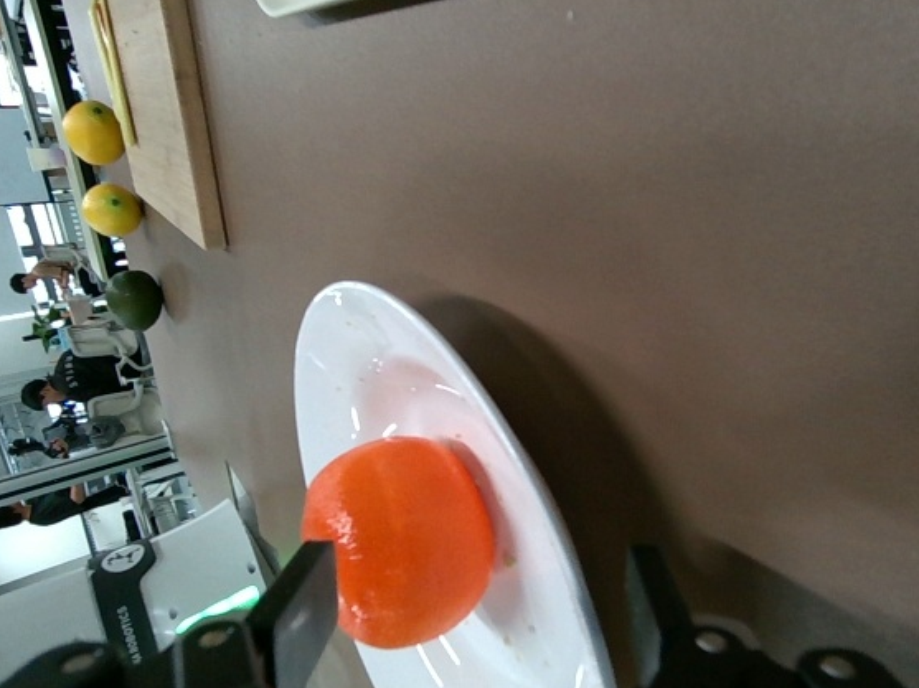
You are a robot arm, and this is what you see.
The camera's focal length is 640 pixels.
> Tool tip moves 100 mm along its heading. Still short of the white plate at <525, 664> afterwards?
No.
> How far apart are the jaw tips and the orange at <400, 508>? Answer in a sentence.
The Euclidean distance from the gripper fingertips to the orange at <400, 508> is 52 mm.
> Horizontal alignment with the white plate at <525, 664> requires moving which way, left or right? Answer in a sentence.
To grasp the white plate at <525, 664>, the jaws have to slide right.
